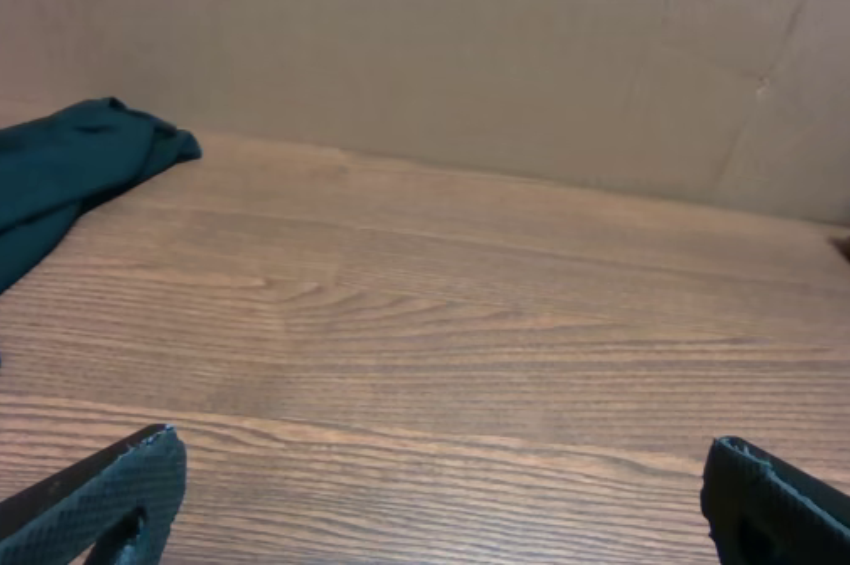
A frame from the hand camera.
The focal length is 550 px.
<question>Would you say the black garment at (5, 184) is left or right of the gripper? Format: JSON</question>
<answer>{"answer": "left"}</answer>
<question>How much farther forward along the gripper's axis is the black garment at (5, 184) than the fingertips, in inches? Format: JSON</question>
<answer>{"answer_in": 11.6}</answer>
